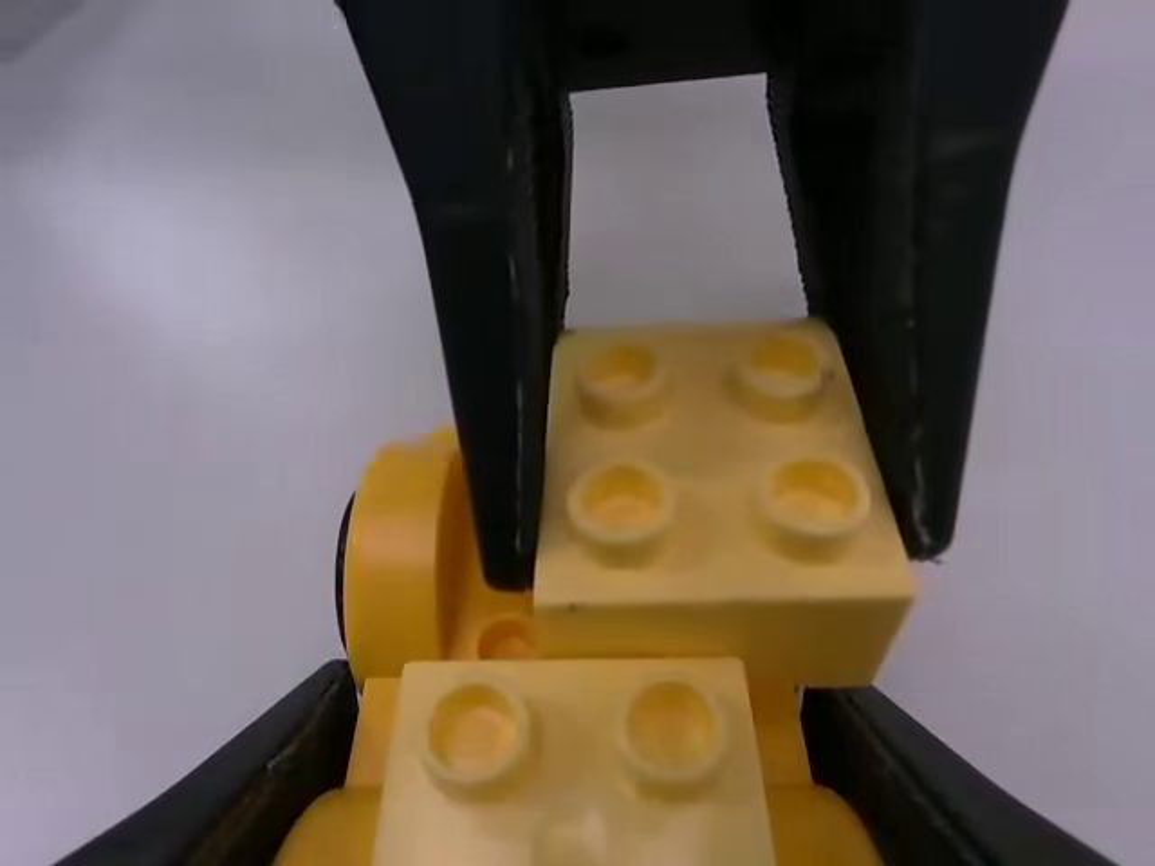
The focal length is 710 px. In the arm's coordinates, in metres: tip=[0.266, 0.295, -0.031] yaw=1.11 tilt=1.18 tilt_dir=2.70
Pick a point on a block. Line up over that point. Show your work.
Block: pixel (724, 450)
Spot straight below the gripper: (584, 700)
Offset right in the image ≈ 0.016 m
Offset up in the image ≈ 0.009 m
Image right, in the arm's axes = (cos(yaw), sin(yaw)) = (cos(1.11), sin(1.11)) = (0.445, 0.896)
Image up, in the arm's axes = (-sin(yaw), cos(yaw)) = (-0.896, 0.445)
Move = offset right * image right + offset up * image up = 0.016 * (0.445, 0.896) + 0.009 * (-0.896, 0.445) = (-0.001, 0.018) m
New position = tip + move = (0.266, 0.295) + (-0.001, 0.018) = (0.265, 0.313) m
Distance to move = sqrt((-0.001)^2 + 0.018^2) = 0.018 m
Lined up already (within 0.02 m)? 0.018 < 0.02, so yes
